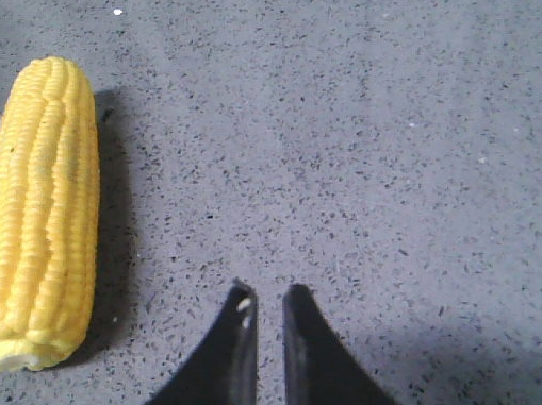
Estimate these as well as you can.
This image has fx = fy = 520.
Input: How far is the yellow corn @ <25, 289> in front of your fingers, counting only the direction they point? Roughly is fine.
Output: Estimated 6 centimetres.
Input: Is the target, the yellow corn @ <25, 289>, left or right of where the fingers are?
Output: I'd say left.
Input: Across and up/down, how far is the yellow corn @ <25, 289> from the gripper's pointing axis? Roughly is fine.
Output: You'd move 9 centimetres to the left and 3 centimetres down.
